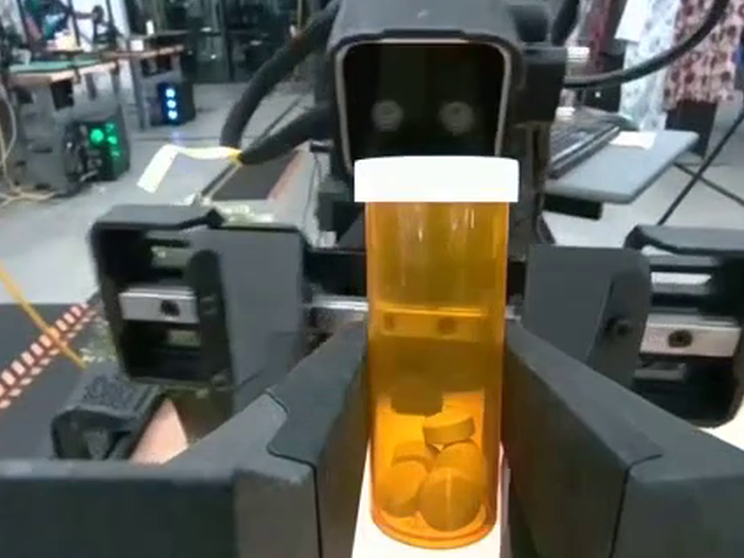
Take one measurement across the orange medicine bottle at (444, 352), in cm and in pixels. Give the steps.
Real size ≈ 2.2 cm
Endpoints: (367, 352), (502, 352)
Apparent size = 502 - 367 = 135 px
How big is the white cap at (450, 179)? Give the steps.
Real size ≈ 2.5 cm
Endpoints: (355, 179), (518, 179)
Apparent size = 518 - 355 = 163 px
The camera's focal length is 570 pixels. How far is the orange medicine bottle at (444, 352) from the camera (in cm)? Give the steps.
Distance = focal length · real size / apparent size = 570 · 2.2 / 135 = 9.3 cm
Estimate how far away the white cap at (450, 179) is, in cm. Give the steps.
Distance = focal length · real size / apparent size = 570 · 2.5 / 163 = 8.7 cm
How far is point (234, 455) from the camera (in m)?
0.061
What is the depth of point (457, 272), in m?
0.086
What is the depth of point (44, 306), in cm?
252.9
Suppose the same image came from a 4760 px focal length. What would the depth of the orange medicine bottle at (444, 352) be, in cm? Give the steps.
Distance = focal length · real size / apparent size = 4760 · 2.2 / 135 = 77.6 cm
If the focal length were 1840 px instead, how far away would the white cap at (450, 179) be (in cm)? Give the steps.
Distance = focal length · real size / apparent size = 1840 · 2.5 / 163 = 28.2 cm
